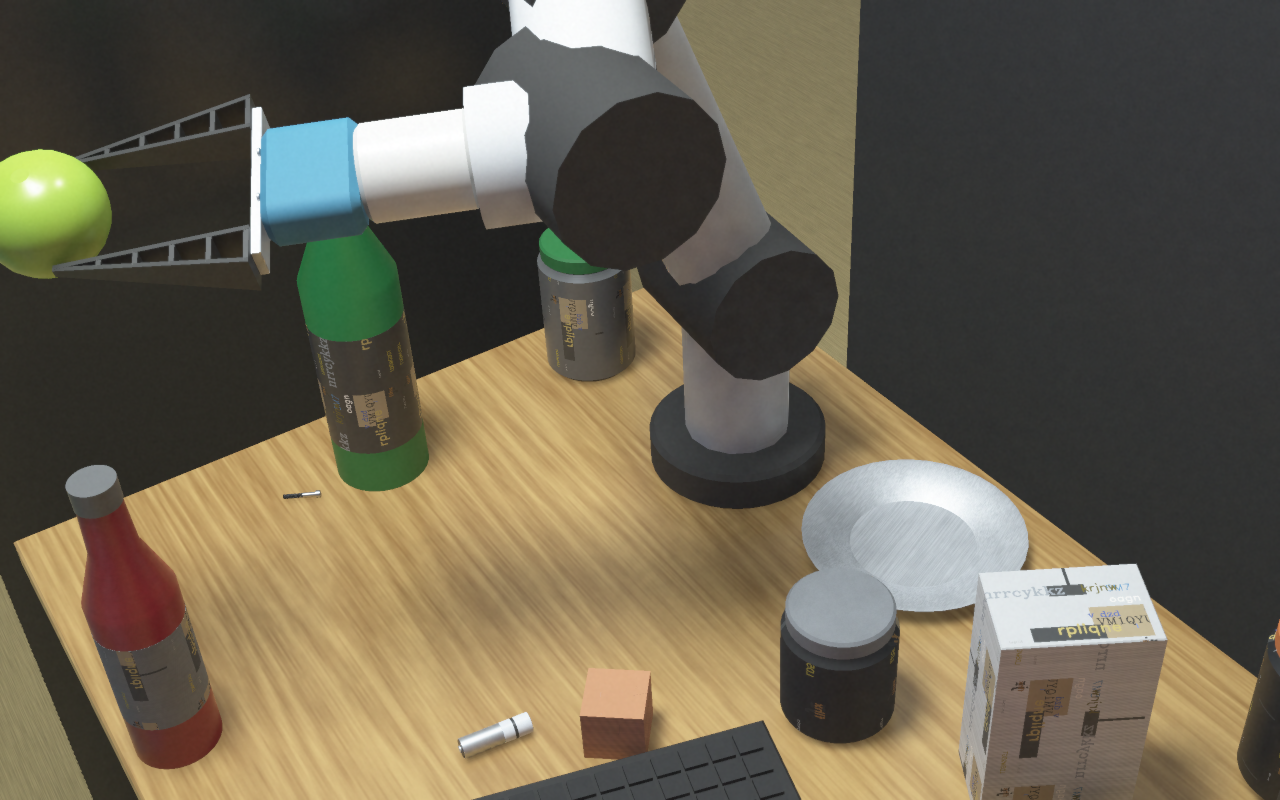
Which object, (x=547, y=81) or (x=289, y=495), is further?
(x=289, y=495)

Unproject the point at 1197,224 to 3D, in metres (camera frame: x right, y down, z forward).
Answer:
(0.435, -0.137, 1.233)

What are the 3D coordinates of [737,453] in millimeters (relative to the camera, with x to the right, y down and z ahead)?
(77, 42, 1244)

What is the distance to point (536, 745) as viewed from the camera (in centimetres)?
106.6

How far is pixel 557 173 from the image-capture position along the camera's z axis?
2.782ft

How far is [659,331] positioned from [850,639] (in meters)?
0.506

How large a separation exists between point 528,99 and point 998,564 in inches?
20.43

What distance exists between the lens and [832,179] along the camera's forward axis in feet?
11.520

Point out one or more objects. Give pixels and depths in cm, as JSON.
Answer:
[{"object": "block", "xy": [616, 713], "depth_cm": 103.0}]

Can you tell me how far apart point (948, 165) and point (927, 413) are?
0.967 feet

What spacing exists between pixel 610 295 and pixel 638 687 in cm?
39.9

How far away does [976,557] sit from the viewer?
3.879ft

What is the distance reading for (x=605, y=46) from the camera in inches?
35.38

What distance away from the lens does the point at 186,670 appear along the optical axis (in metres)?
1.029

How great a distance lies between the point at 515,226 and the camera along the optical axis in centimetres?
169.4

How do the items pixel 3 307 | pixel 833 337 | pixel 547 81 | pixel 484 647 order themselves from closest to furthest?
pixel 547 81 → pixel 484 647 → pixel 3 307 → pixel 833 337

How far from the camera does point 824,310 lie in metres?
1.171

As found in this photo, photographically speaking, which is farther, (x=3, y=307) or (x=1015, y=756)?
(x=3, y=307)
